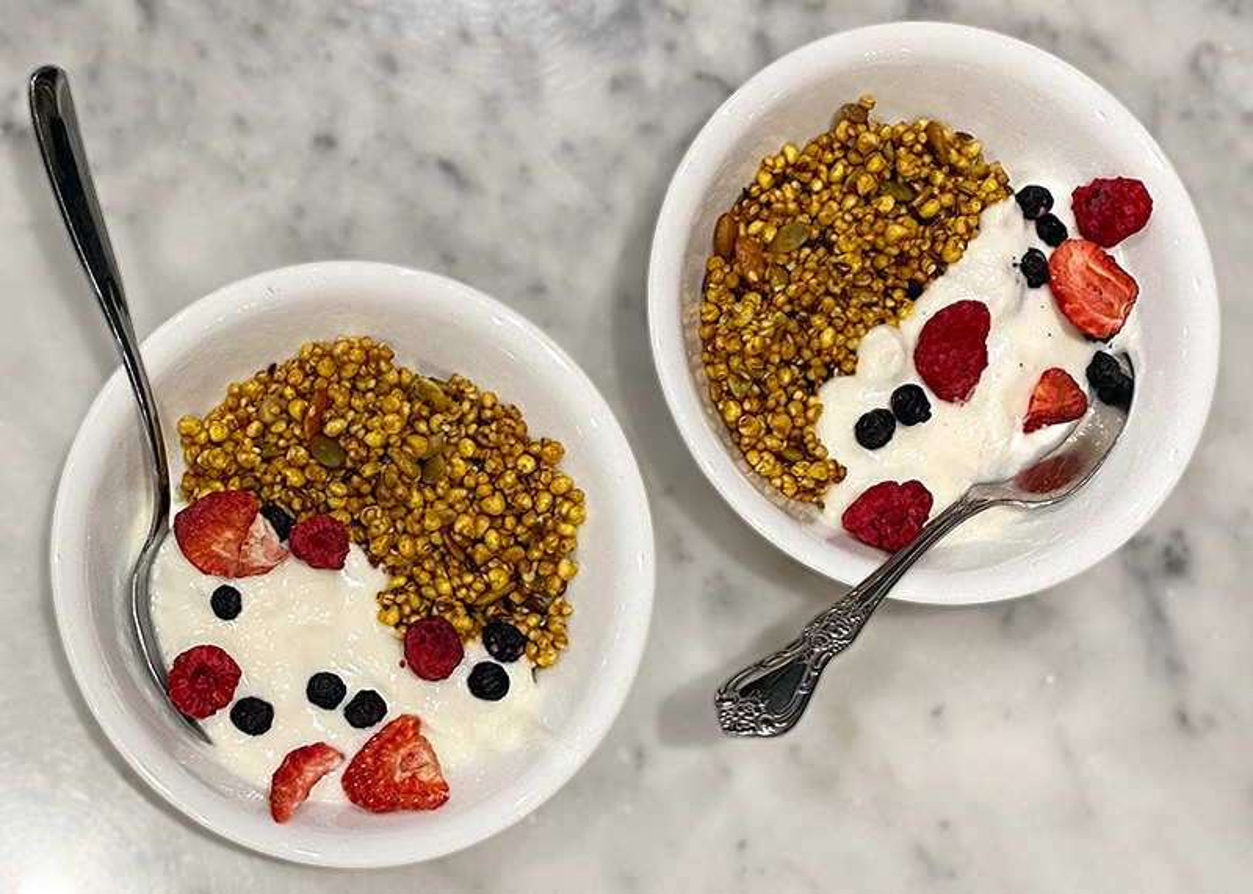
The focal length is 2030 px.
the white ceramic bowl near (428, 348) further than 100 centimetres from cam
No.

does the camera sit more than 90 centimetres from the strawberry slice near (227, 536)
No.

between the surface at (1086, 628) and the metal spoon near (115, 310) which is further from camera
The surface at (1086, 628).

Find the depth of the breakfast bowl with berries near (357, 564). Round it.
52 centimetres.

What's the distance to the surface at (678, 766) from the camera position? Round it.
55 centimetres.

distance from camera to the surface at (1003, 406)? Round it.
54 centimetres.

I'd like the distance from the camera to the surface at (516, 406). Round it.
53 centimetres.

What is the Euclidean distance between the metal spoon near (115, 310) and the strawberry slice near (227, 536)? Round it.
6 centimetres.

